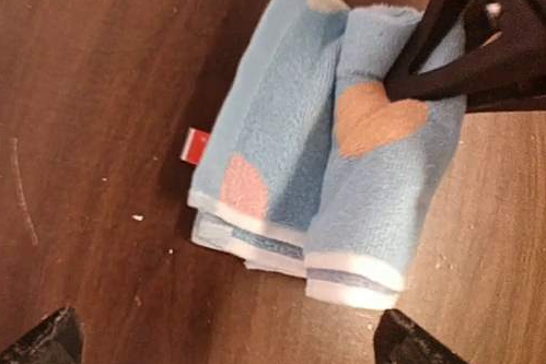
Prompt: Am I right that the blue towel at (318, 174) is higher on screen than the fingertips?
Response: yes

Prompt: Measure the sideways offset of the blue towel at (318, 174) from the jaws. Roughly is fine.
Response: right 4cm

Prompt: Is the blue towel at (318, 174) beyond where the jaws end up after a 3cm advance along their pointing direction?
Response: yes

